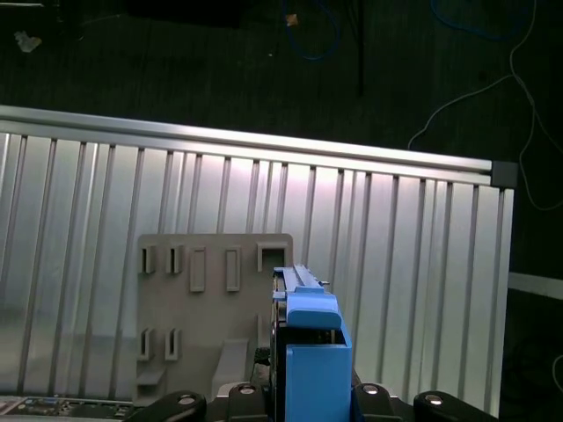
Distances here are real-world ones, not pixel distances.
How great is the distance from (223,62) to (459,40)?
936mm

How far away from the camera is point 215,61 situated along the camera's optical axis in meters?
1.305

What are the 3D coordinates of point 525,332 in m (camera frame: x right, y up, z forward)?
(0.934, -0.451, 1.319)

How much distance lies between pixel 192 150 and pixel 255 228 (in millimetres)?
138

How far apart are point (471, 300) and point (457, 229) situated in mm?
103

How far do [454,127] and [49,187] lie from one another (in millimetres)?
1355

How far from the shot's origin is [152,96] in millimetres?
1285

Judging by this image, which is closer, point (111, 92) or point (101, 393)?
point (101, 393)

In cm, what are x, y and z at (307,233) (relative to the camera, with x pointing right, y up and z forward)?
(3.5, -2.5, 48.5)

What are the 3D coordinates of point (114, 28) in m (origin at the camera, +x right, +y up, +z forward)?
(-0.630, 0.705, 1.297)

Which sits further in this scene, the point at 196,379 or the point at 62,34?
the point at 62,34

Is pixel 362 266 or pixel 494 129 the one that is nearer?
pixel 362 266

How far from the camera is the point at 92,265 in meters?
0.465

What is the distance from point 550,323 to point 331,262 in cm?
132.8

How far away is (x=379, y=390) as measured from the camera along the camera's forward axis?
11.0 centimetres

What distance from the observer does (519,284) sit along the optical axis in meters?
1.041

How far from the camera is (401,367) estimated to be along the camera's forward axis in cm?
48.1

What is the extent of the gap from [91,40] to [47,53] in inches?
6.53

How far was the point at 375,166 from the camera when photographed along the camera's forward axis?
49.2cm

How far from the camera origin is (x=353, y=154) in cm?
49.1

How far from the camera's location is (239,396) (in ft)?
0.345
